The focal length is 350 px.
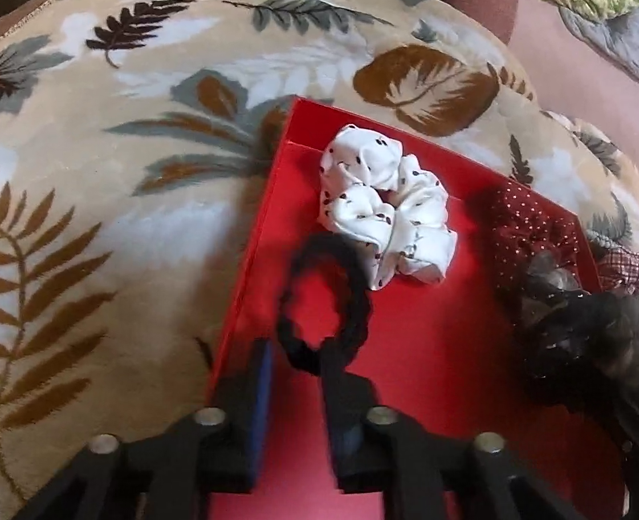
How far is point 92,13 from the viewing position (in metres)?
0.232

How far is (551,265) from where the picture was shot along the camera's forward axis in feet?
0.537

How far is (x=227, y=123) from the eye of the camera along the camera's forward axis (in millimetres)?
208

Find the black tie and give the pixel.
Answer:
(322, 304)

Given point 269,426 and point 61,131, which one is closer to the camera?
point 269,426

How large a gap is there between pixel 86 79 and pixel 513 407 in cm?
36.5

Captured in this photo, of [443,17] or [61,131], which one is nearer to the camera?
[61,131]

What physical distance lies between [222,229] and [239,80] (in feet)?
0.468

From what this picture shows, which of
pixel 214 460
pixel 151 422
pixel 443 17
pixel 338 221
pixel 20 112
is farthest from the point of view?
pixel 443 17

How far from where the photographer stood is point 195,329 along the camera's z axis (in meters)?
0.140

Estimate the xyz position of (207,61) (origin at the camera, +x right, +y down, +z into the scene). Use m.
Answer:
(-0.089, -0.162, 0.242)

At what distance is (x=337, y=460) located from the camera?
69 millimetres

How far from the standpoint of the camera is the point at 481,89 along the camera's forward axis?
0.935 ft

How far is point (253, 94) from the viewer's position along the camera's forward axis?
23.5 cm

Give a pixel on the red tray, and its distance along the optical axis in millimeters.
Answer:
(443, 359), 165 millimeters

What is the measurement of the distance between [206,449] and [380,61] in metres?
0.325

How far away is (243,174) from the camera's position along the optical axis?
0.624 feet

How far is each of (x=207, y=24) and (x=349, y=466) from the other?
0.346 meters

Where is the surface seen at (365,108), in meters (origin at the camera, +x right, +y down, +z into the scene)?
(0.038, -0.123, 0.266)
